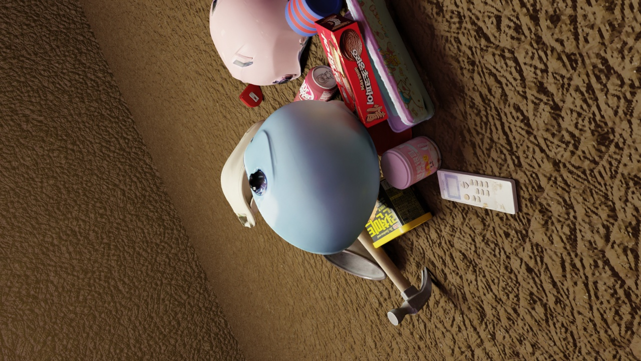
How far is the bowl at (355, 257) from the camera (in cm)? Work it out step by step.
Opposite edges: (355, 240), (386, 278)
Real size: about 10.3 cm
Size in the image = sqrt((386 - 355)^2 + (278 - 240)^2) = 49 px
Focal length: about 460 px
Depth = focal length * real size / size in the image = 460 * 10.3 / 49 = 96.7 cm
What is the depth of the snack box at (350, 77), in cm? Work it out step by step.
Opposite edges: (332, 15), (372, 126)
Real size: about 18.6 cm
Size in the image = sqrt((372 - 332)^2 + (126 - 15)^2) = 118 px
Depth = focal length * real size / size in the image = 460 * 18.6 / 118 = 72.5 cm
